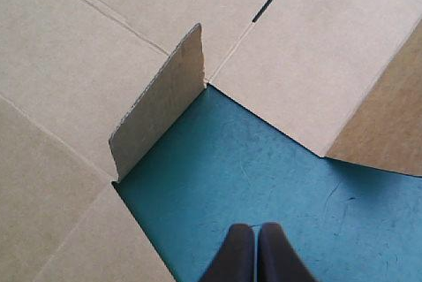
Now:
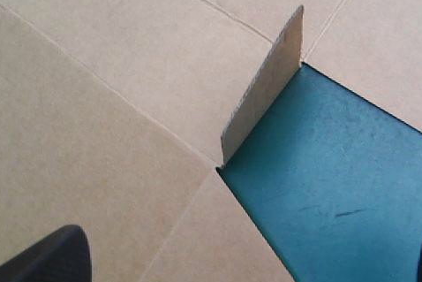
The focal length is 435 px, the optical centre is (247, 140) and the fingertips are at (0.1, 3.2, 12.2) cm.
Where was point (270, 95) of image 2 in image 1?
[172, 111]
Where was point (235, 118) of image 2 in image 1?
[125, 123]
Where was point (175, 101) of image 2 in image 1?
[74, 114]
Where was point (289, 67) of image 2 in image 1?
[191, 85]
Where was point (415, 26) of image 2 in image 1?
[311, 57]
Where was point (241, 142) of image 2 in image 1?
[140, 157]
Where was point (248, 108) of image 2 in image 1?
[143, 118]
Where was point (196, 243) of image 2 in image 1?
[84, 260]
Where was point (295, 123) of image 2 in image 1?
[197, 141]
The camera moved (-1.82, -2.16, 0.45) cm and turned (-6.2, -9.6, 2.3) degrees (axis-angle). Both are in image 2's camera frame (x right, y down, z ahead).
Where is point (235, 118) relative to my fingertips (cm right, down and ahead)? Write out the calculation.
Same point in image 1: (125, 123)
Lens distortion: small
Corrected for the turn = (125, 123) rotated by (6.2, 9.6, -2.3) degrees = (199, 80)
Parallax in y = 80 - 118 = -38 px
Pixels from centre = 80 - 140 = -60 px
Depth = (focal length × move down - pixels from centre × move ahead) / parallax = (435 × (-2.16) - (-60) × 0.45) / (-38) = (-939.6 - (-27)) / (-38) = -912.6 / (-38) = 24.0 cm
Right of the camera = (x - centre x) × depth / focal length = (235 - 247) × 24.0 / 435 = -0.7 cm
Down from the camera = (y - centre y) × depth / focal length = (118 - 140) × 24.0 / 435 = -1.2 cm
Offset = (right, down, depth) - fingertips = (-0.7, -1.2, 24.0) - (0.1, 3.2, 12.2) = (-0.8, -4.4, 11.8) cm
Is that point where the fingertips would close? no
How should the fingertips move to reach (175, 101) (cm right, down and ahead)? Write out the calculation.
Same point in image 1: (74, 114)
Lens distortion: small
Corrected for the turn = (74, 114) rotated by (6.2, 9.6, -2.3) degrees = (151, 74)
Parallax in y = 74 - 101 = -27 px
Pixels from centre = 74 - 140 = -66 px
Depth = (focal length × move down - pixels from centre × move ahead) / parallax = (435 × (-2.16) - (-66) × 0.45) / (-27) = (-939.6 - (-29.7)) / (-27) = -909.9 / (-27) = 33.7 cm
Right of the camera = (x - centre x) × depth / focal length = (175 - 247) × 33.7 / 435 = -5.6 cm
Down from the camera = (y - centre y) × depth / focal length = (101 - 140) × 33.7 / 435 = -3.0 cm
Offset = (right, down, depth) - fingertips = (-5.6, -3.0, 33.7) - (0.1, 3.2, 12.2) = (-5.7, -6.2, 21.5) cm
Is that point where the fingertips would close? no
